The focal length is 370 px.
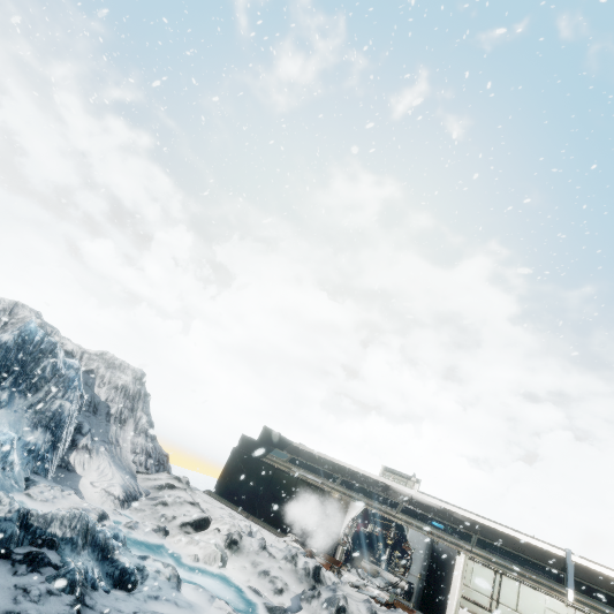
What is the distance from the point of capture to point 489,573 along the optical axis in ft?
51.4

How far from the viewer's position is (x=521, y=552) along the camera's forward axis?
17152mm

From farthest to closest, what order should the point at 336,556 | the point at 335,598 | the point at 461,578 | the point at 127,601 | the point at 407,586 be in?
the point at 407,586 → the point at 336,556 → the point at 461,578 → the point at 335,598 → the point at 127,601

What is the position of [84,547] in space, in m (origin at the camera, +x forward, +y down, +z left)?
(9.49, 5.79, 5.32)

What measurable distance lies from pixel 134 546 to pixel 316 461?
12490 mm

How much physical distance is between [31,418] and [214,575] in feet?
32.8

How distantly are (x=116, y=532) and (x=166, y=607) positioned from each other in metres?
2.65

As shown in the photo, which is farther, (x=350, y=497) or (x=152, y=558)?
(x=350, y=497)

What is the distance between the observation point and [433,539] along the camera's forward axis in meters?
17.2

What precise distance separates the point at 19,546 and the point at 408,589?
21.1m

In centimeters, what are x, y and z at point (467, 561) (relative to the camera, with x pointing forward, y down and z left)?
(1631, 1105, -703)

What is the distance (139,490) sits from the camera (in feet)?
60.0

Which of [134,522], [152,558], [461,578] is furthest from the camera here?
[461,578]

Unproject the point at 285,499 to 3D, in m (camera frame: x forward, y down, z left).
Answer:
(21.17, 10.66, 1.13)

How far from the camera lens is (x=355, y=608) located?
45.3 feet

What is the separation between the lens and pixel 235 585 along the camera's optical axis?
13.8 metres

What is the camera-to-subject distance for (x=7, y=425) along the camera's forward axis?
15106 millimetres

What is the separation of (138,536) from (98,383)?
10.9 meters

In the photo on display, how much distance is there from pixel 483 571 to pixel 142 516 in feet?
47.4

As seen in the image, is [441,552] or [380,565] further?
[380,565]

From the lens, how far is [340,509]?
19413 millimetres

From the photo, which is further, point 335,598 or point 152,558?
point 335,598

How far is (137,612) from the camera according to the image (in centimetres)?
875
